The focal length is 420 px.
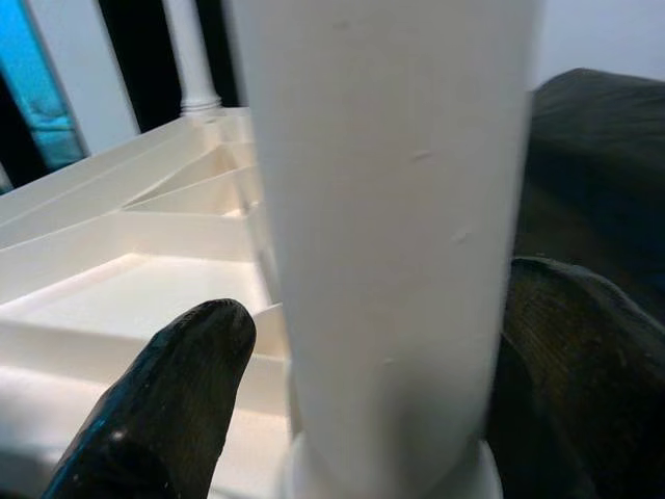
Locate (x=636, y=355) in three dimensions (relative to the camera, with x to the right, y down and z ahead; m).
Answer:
(0.044, 0.016, 0.061)

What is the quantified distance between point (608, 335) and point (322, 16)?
0.062 m

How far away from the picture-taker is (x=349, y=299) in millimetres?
63

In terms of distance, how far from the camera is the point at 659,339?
63mm

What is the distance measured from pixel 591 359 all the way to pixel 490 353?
17 millimetres

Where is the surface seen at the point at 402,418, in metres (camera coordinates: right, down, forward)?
(0.012, 0.029, 0.071)

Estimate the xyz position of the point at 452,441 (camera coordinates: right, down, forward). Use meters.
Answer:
(0.021, 0.035, 0.074)

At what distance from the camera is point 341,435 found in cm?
7.6

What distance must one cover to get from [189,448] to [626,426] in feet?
0.218

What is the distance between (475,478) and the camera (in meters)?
0.088

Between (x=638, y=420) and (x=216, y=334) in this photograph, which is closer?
(x=638, y=420)

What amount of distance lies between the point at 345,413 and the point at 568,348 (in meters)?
0.040

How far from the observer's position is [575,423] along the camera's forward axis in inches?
2.70

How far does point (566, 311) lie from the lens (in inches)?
2.84

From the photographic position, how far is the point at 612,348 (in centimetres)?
6.4

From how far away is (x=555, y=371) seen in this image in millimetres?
73

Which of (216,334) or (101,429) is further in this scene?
(216,334)

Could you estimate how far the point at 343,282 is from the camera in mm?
62
